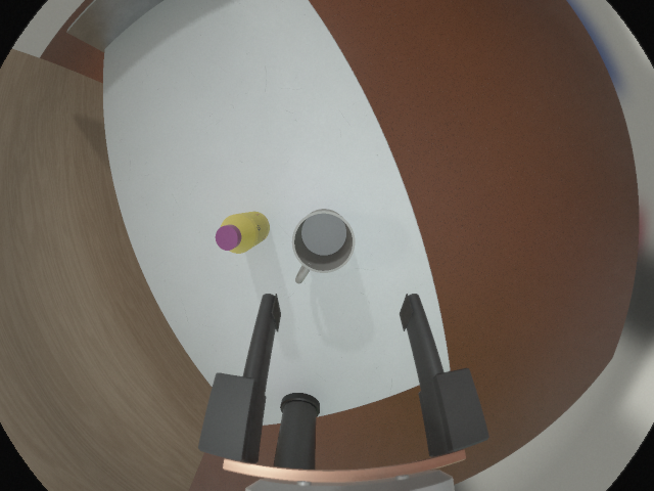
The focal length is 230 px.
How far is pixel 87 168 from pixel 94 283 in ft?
1.045

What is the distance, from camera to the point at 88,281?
1.033 feet

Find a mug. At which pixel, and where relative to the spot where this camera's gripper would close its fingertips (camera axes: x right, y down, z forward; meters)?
(322, 242), offset (-0.017, -0.042, 0.226)

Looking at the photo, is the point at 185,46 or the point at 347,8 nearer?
the point at 185,46

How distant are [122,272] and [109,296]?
8.2 cm

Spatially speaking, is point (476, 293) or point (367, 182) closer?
point (367, 182)

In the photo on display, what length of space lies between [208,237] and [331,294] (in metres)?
0.236

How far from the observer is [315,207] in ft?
1.188

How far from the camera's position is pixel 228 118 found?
33.1 cm

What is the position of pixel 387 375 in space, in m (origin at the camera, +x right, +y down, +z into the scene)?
(0.129, 0.277, 0.427)

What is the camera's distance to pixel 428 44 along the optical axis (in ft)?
2.881

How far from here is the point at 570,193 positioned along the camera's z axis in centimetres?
102.8

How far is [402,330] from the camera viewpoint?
0.405 meters

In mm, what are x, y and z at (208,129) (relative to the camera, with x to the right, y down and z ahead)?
(-207, -203, 334)

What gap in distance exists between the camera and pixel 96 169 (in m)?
0.391

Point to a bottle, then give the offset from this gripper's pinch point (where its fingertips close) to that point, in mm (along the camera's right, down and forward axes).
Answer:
[242, 231], offset (-113, -55, 129)

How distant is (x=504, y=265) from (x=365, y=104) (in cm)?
134.0

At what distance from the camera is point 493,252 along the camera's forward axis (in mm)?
1106

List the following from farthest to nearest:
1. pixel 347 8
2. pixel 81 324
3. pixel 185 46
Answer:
pixel 347 8 → pixel 185 46 → pixel 81 324
